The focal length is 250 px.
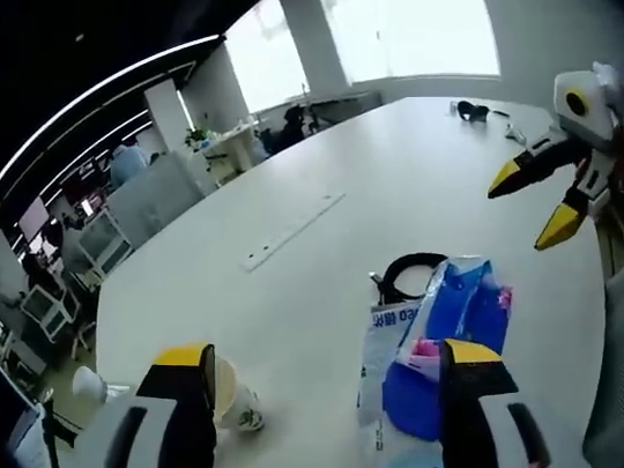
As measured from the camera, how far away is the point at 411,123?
3.107 feet

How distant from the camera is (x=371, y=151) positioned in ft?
2.51

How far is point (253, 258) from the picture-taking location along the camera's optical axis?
47.5cm

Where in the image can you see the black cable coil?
(411, 273)

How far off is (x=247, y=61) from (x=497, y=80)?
144.12 inches

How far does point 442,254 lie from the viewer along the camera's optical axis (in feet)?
1.05

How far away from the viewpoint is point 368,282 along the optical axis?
33.9cm

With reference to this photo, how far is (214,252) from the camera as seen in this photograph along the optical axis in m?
0.55

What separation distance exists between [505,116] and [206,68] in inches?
215.06

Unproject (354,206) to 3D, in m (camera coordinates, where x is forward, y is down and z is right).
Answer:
(0.517, -0.060, 0.090)

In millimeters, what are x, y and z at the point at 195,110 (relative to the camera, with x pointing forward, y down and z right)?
(5289, -3243, -3042)

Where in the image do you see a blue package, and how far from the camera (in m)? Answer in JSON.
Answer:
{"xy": [452, 316], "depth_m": 0.216}

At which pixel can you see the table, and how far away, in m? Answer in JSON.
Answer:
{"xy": [306, 166], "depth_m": 0.818}

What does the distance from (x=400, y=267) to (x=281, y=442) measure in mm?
277

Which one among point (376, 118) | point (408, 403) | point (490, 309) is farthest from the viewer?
point (376, 118)

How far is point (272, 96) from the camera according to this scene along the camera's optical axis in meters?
3.45

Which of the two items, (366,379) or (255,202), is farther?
(255,202)

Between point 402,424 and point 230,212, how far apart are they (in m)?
0.69

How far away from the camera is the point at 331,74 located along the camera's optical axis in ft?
8.21

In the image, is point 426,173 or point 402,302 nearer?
point 402,302

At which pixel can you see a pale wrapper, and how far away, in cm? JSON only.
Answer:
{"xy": [388, 421], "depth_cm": 17.3}
